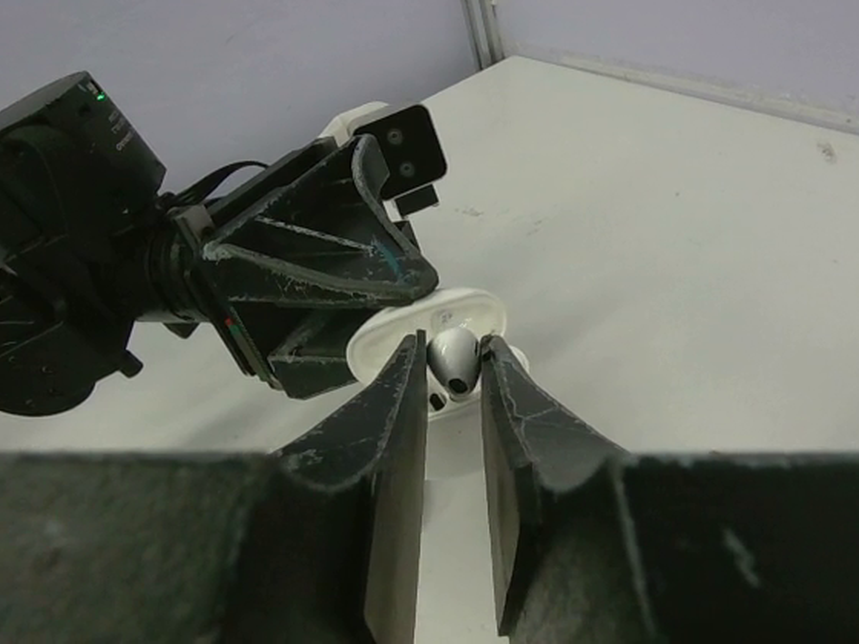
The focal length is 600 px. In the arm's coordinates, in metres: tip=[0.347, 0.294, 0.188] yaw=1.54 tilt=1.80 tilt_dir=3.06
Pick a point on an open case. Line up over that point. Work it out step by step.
Open case: at (384, 339)
Where the gripper would land: (543, 639)
Error right in the image: about -0.024 m
Error up in the image: about 0.017 m
Image right, in the arm's axes = (cos(yaw), sin(yaw)) = (cos(1.54), sin(1.54)) = (0.031, 1.000)
Image up, in the arm's axes = (-sin(yaw), cos(yaw)) = (-1.000, 0.031)
Move = error right * image right + error up * image up = -0.024 * (0.031, 1.000) + 0.017 * (-1.000, 0.031) = (-0.018, -0.023) m
Goal = tip + move = (0.347, 0.294) + (-0.018, -0.023) = (0.329, 0.271) m
Length of the move = sqrt((-0.018)^2 + (-0.023)^2) = 0.029 m
Lined up before the move (within 0.02 m)? 0.029 >= 0.02, so no
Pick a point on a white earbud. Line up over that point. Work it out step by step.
White earbud: at (454, 358)
Where the gripper would land: (543, 639)
Error right in the image: about 0.000 m
Error up in the image: about -0.008 m, ignoring height (the point only appears above the landing spot because of the viewpoint)
Image right, in the arm's axes = (cos(yaw), sin(yaw)) = (cos(1.54), sin(1.54)) = (0.031, 1.000)
Image up, in the arm's axes = (-sin(yaw), cos(yaw)) = (-1.000, 0.031)
Move = error right * image right + error up * image up = 0.000 * (0.031, 1.000) + (-0.008) * (-1.000, 0.031) = (0.008, 0.000) m
Goal = tip + move = (0.347, 0.294) + (0.008, 0.000) = (0.355, 0.294) m
Length of the move = sqrt(0.008^2 + 0.000^2) = 0.008 m
Lined up before the move (within 0.02 m)? 0.008 < 0.02, so yes
